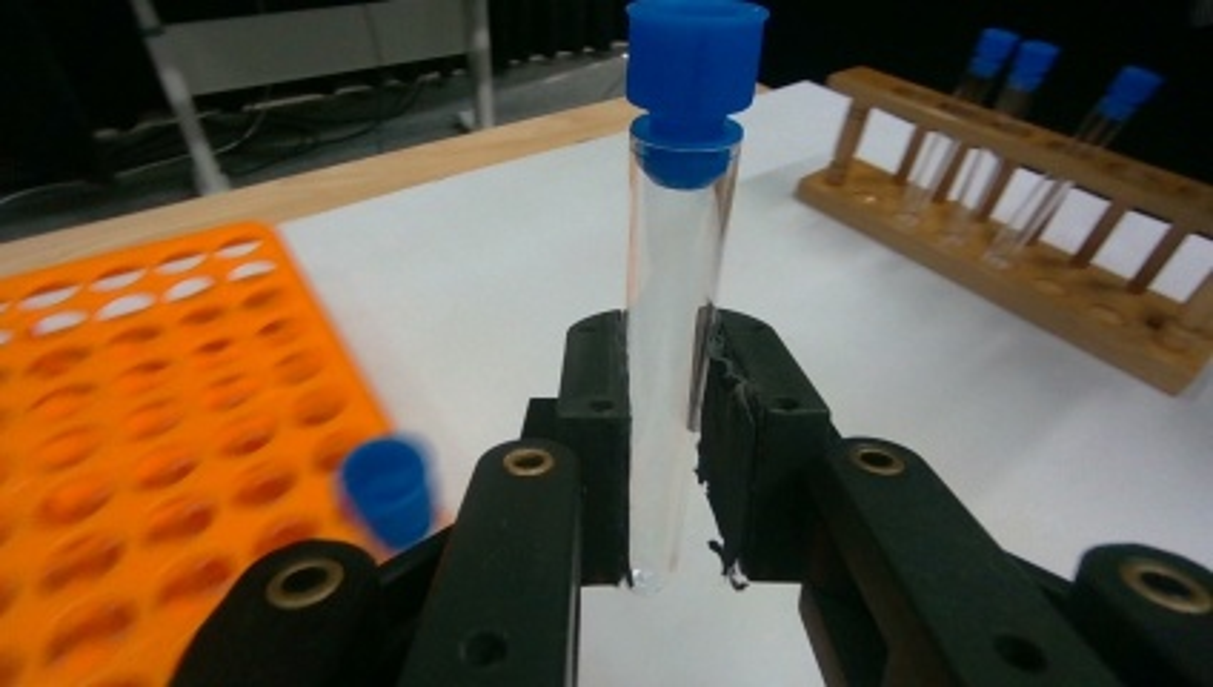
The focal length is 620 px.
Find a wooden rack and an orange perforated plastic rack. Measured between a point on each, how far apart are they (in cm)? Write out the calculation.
Wooden rack: at (1148, 333), depth ≈ 32.3 cm
Orange perforated plastic rack: at (187, 405), depth ≈ 20.5 cm
Difference across the image ≈ 42.4 cm
Depth difference = 32.3 - 20.5 = 11.8 cm
Total distance = √(difference across the image² + depth difference²) = √(42.4² + 11.8²) = 44.0 cm
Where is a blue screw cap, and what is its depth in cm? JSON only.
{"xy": [1037, 52], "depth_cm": 30.7}
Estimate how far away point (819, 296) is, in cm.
35.3
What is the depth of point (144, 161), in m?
1.65
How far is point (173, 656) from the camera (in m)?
0.15
